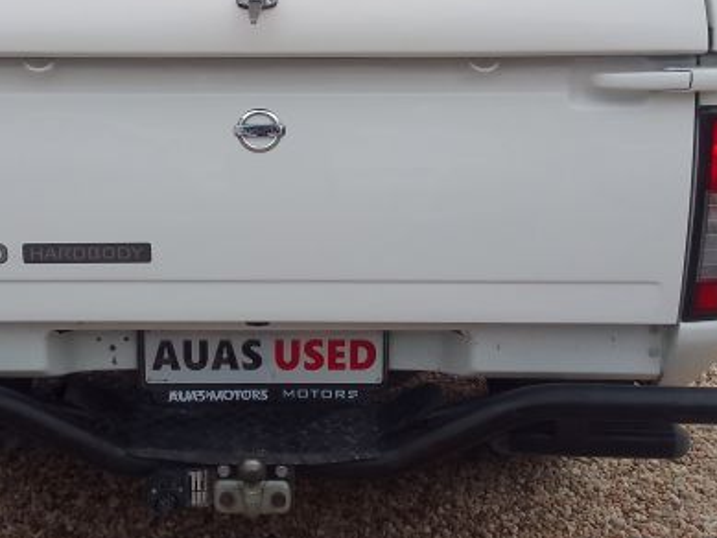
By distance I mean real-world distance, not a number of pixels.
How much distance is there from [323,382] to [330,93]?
0.64 m

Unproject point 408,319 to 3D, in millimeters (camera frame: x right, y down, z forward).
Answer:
(97, 100, 2447)

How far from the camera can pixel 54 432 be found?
241 cm

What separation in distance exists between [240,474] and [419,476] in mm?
1180

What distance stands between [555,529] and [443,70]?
4.92ft

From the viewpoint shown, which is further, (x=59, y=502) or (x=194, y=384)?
(x=59, y=502)

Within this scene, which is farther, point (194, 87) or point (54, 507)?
point (54, 507)

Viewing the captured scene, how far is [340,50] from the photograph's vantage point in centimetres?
227

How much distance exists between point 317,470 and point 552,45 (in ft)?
3.19

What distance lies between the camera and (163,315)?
2.40 m

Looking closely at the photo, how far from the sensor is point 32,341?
244cm

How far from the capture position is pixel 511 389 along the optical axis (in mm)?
2585

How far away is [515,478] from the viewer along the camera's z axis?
3.58 m

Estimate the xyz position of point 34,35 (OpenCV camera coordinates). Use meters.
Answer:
(-0.62, -0.45, 2.21)

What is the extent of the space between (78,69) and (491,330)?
3.28ft

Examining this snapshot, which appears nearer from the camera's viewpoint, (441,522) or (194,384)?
(194,384)

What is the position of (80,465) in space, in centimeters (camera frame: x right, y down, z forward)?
(-81, 57, 344)

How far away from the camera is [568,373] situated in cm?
257

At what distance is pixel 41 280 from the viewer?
2.35 m

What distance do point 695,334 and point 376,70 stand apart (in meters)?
0.84

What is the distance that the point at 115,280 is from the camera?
7.75ft
